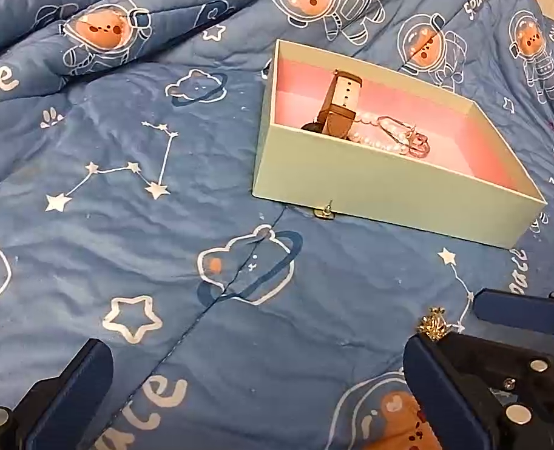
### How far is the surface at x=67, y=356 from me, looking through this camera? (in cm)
11.4

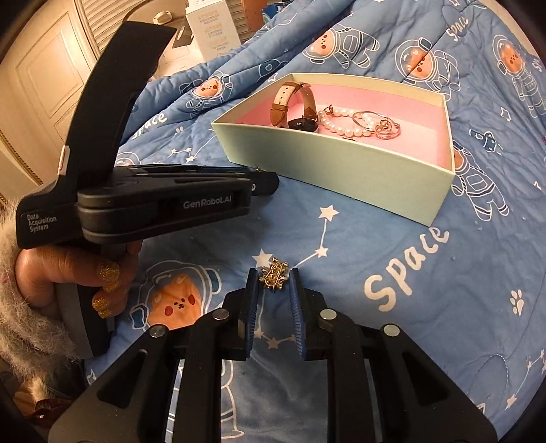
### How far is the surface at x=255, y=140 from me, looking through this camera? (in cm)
16.3

